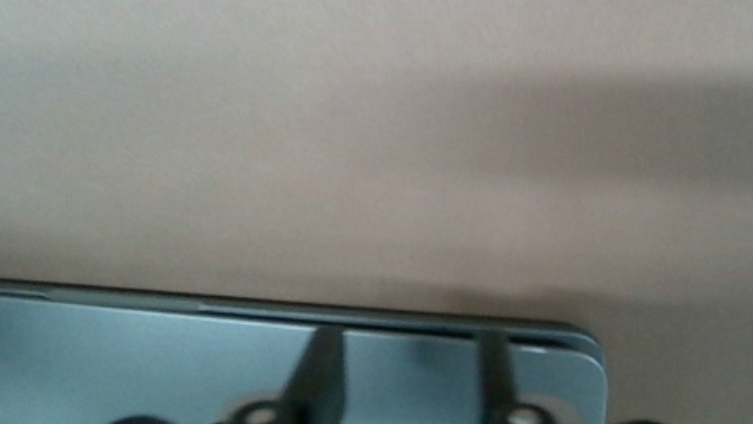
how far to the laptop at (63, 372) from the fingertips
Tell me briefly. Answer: The straight-line distance between the gripper tips and the laptop at (63, 372) is 0.131 meters.
